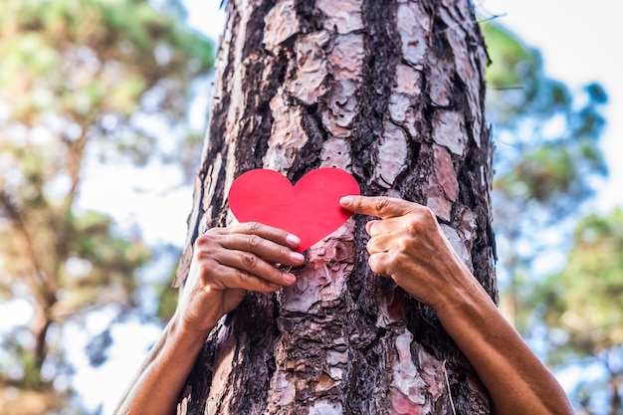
The estimated depth of the red paper heart at <294, 201> from the camera is 84 cm.
Tip to tip, the red paper heart at <294, 201> measures about 12 cm.
